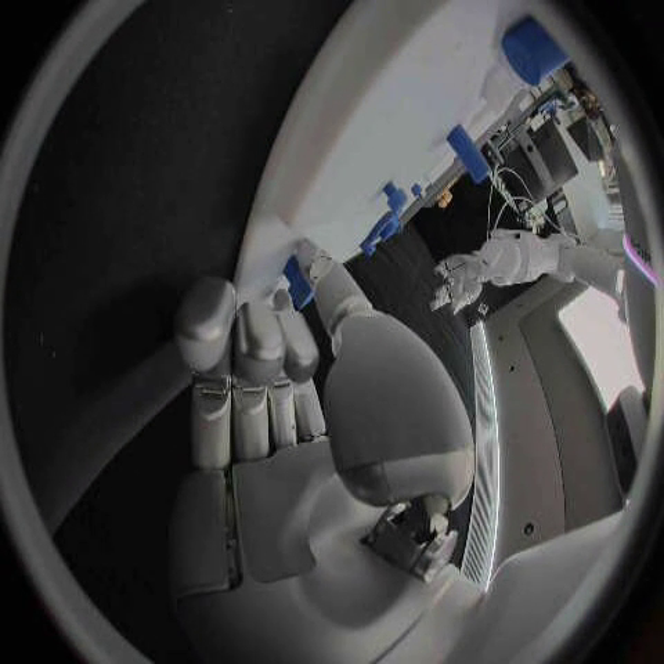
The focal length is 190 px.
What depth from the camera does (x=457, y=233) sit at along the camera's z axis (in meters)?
2.01

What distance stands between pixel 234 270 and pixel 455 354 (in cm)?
207.9

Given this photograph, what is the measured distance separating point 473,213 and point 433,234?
61.5 centimetres

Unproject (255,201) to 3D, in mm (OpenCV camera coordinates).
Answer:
(-30, -44, 68)

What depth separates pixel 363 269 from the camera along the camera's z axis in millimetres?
1258

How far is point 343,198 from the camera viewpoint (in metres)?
0.08

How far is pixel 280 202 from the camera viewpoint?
6.4cm

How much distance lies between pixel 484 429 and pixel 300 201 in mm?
2117

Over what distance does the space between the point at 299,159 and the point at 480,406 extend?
2.26m

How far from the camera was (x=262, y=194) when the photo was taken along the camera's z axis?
6.5 cm

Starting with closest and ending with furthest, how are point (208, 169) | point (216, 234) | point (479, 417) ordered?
1. point (208, 169)
2. point (216, 234)
3. point (479, 417)

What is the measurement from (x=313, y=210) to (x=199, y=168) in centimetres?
4.4

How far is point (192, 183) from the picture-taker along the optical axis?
1.64 inches

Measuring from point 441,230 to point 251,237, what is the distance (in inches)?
111.45

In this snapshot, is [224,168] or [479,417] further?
[479,417]

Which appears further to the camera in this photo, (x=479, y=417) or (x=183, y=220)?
(x=479, y=417)

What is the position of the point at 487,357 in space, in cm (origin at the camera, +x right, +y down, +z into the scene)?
(196.4, 24.6, 177.9)

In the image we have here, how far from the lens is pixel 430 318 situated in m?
1.56

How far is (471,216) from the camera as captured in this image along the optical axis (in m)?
1.82

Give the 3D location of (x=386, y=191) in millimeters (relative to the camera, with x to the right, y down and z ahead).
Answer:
(38, -72, 104)

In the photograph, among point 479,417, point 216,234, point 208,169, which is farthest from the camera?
point 479,417

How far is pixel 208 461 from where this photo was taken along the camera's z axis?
0.229 feet

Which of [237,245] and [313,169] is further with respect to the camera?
[237,245]
